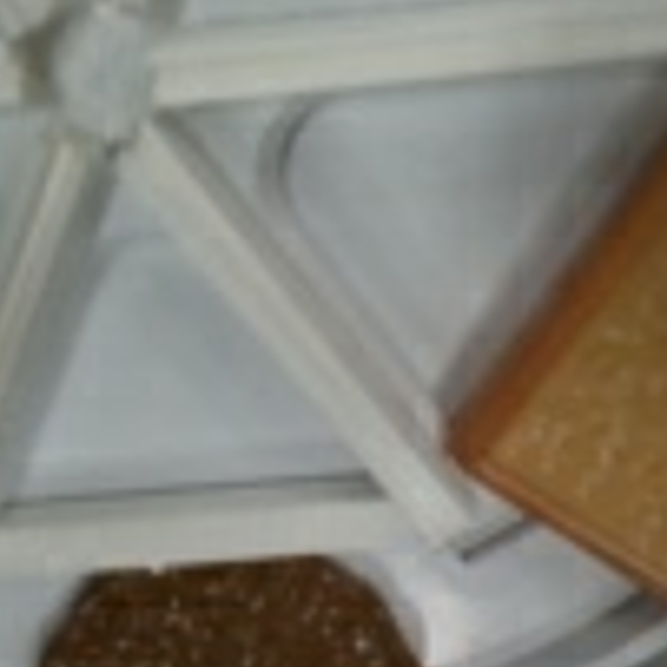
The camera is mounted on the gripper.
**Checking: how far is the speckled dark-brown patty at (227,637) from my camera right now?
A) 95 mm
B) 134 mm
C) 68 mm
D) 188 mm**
D

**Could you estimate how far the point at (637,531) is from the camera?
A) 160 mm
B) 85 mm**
A

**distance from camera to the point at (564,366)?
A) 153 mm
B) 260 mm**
A

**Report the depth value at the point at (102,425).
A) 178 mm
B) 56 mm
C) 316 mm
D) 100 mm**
A

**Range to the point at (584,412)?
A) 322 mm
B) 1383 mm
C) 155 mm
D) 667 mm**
C

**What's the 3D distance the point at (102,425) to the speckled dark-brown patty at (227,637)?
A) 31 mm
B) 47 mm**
B

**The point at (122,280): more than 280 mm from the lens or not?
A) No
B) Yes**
A

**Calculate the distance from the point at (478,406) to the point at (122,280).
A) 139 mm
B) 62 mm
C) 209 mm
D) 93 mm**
B

